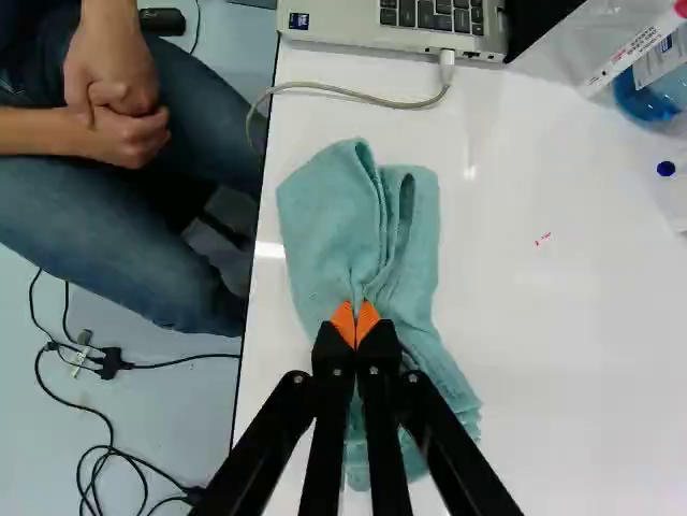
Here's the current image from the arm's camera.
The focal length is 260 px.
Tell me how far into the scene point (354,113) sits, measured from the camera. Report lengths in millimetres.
about 242 mm

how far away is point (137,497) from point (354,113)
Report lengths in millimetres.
about 1380 mm

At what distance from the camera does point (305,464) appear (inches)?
about 8.1 in

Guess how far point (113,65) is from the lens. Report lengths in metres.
about 0.295 m

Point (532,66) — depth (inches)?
about 10.3 in

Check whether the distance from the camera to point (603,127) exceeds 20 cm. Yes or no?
yes

